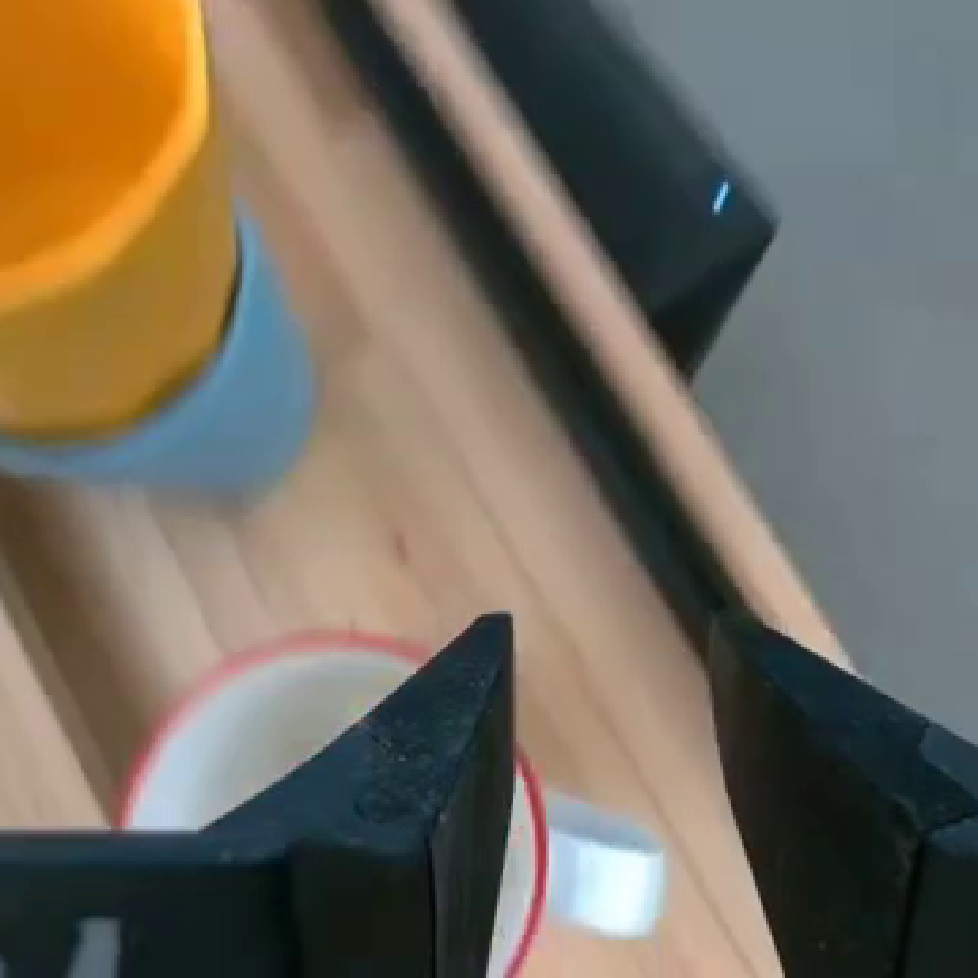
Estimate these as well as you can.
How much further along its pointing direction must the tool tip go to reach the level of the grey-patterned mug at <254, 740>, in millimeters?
57
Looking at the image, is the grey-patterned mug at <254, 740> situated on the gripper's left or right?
left
